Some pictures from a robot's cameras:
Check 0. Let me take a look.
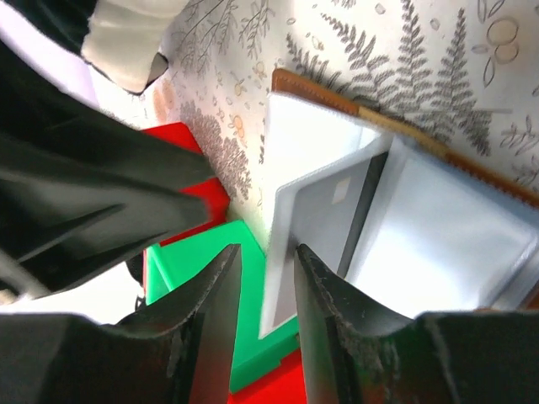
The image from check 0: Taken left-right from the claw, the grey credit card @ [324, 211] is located 2.4 cm to the right.
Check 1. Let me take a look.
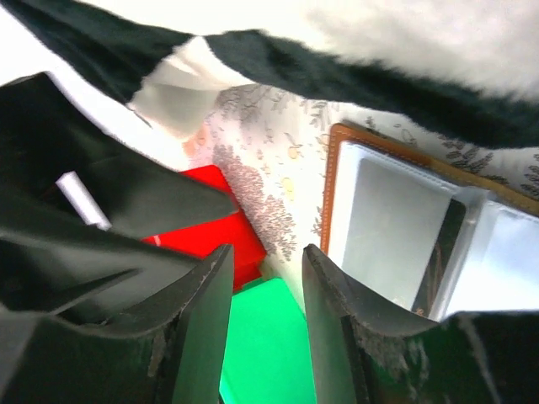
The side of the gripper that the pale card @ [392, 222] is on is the right.
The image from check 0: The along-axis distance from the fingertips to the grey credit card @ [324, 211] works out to 1.4 cm.
